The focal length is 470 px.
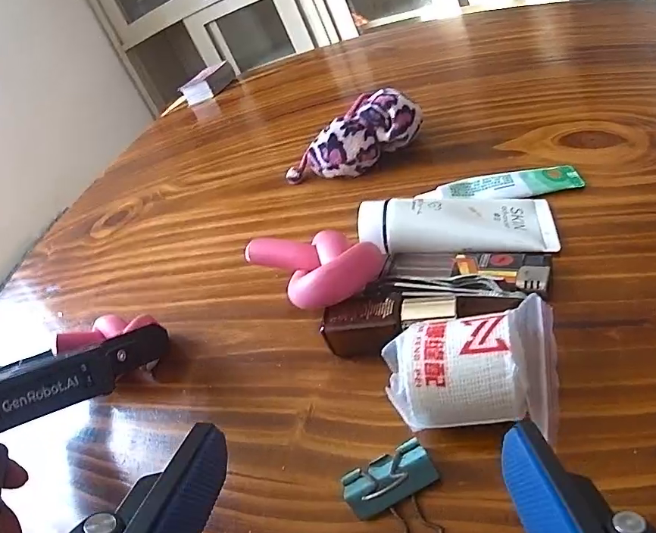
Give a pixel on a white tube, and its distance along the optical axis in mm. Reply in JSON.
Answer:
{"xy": [457, 226], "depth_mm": 221}

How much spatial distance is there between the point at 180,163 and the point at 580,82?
42.8 cm

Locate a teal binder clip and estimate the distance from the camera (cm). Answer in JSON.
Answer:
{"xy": [392, 484], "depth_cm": 14.4}

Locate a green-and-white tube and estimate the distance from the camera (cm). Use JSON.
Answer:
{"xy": [513, 182], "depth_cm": 24.4}

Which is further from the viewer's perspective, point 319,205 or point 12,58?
point 12,58

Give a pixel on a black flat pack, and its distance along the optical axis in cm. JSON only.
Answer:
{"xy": [468, 269], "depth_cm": 20.5}

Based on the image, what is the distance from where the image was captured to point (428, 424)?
150mm

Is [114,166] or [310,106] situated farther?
[114,166]

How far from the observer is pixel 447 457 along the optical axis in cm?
15.5

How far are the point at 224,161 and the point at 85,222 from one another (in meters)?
0.211

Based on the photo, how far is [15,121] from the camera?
4.152 feet

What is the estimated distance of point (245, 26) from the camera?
159.0cm

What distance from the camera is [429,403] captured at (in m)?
0.145

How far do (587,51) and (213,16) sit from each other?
60.00 inches

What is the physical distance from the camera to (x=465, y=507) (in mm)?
138

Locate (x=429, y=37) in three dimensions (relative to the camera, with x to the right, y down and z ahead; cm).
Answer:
(12.9, -30.8, 55.9)

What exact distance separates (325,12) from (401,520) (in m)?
1.646

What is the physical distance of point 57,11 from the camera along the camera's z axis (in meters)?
1.380

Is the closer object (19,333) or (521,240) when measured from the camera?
(521,240)

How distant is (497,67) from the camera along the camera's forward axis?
409mm

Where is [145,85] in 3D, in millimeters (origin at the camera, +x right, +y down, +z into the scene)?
(-791, -788, 1794)
